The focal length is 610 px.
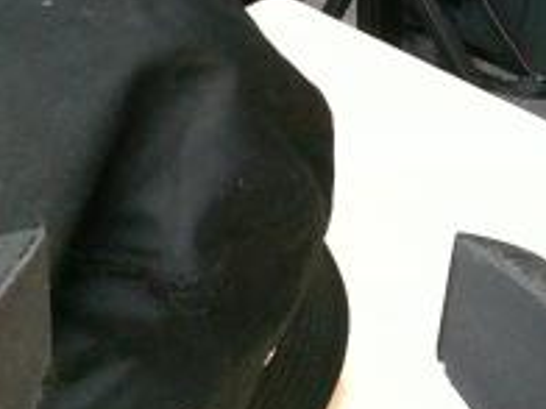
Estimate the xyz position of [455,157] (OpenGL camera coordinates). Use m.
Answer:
(0.127, 0.033, -0.452)

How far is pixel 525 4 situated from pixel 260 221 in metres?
1.375

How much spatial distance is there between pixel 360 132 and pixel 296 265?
288 millimetres

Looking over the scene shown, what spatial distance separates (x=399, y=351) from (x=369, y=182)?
0.134 meters

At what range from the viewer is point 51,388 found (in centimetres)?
18.9

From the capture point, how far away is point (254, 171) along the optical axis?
18.1 centimetres

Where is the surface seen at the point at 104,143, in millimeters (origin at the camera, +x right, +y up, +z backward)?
(-47, 17, -164)

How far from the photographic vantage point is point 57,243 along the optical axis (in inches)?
6.36

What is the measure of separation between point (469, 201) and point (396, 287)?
0.085m

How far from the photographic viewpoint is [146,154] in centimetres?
17.2

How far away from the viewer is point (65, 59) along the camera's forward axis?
0.166 metres

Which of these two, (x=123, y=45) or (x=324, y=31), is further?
(x=324, y=31)

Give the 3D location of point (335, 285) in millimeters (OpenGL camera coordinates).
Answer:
(32, -43, -330)

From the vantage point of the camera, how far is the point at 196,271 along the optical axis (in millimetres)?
177

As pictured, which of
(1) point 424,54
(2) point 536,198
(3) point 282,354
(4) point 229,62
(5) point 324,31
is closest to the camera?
(4) point 229,62

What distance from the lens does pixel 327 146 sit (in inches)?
8.74

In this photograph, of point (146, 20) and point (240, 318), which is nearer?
point (146, 20)

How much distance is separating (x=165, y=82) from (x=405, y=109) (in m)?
0.350

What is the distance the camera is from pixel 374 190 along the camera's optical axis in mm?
438

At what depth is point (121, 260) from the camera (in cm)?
17.7

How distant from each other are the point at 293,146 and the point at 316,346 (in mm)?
128

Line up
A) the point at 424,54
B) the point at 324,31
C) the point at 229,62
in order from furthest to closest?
the point at 424,54, the point at 324,31, the point at 229,62

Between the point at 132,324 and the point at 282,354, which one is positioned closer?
the point at 132,324
